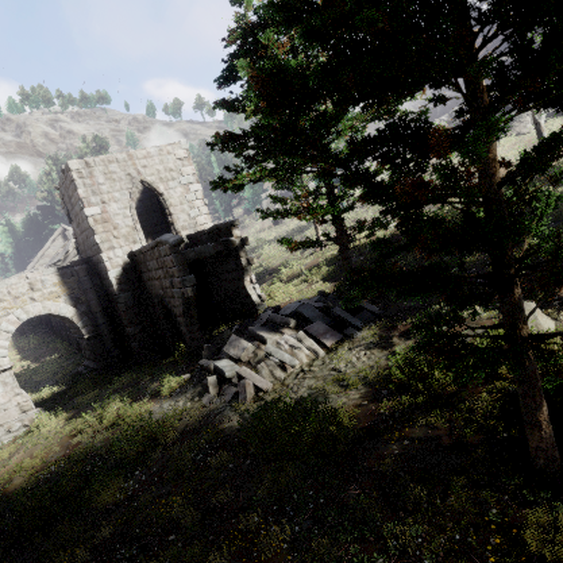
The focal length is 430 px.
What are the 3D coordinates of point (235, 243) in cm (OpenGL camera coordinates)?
(-197, 152, -1847)

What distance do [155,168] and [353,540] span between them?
19660 mm

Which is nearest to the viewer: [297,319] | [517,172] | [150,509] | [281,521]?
[517,172]

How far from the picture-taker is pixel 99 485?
407 inches

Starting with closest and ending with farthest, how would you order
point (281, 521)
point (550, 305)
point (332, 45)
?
point (332, 45) < point (281, 521) < point (550, 305)

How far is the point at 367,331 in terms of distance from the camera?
1267 centimetres

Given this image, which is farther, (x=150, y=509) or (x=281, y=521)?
(x=150, y=509)

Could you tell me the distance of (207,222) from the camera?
75.4ft

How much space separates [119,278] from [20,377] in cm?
1314

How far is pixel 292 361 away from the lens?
12063 millimetres

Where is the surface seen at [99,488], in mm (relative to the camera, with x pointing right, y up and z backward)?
(-4436, -5039, -9853)

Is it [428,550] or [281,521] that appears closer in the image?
[428,550]

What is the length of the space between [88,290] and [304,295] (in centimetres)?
1130

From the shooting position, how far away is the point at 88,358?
23.1 metres

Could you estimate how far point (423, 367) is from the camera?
9.09 meters

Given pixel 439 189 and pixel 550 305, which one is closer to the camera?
pixel 439 189

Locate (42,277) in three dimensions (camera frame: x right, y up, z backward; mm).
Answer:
(-11673, 133, -20689)

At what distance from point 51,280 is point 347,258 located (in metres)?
14.9

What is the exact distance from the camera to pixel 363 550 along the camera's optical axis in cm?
569

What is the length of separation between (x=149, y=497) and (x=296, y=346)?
5821 mm

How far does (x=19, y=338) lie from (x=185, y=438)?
100 feet

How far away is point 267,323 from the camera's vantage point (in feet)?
48.6

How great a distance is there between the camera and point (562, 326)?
374 inches
